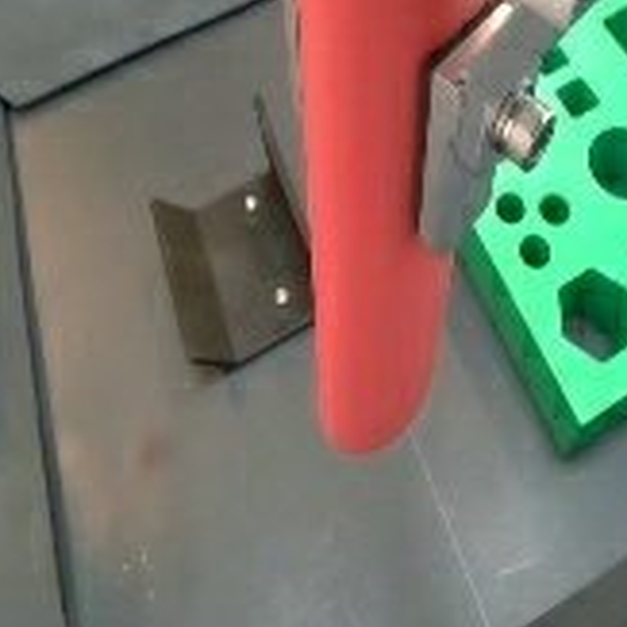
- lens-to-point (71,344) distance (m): 0.50
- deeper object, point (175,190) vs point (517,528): point (175,190)
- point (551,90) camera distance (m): 0.46
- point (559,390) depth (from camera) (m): 0.38
